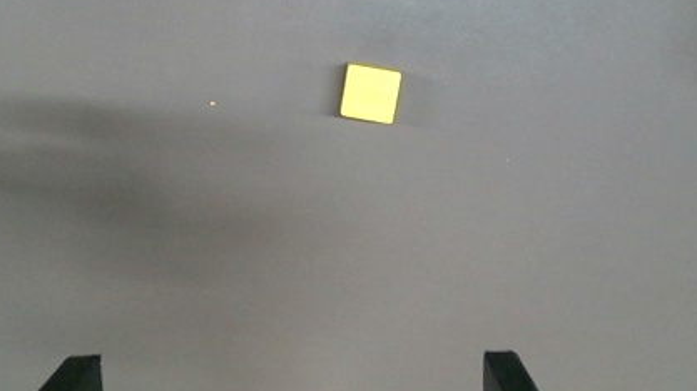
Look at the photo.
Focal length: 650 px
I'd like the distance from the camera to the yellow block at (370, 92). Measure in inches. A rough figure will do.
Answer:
about 24 in
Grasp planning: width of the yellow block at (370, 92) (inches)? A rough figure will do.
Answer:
about 2 in
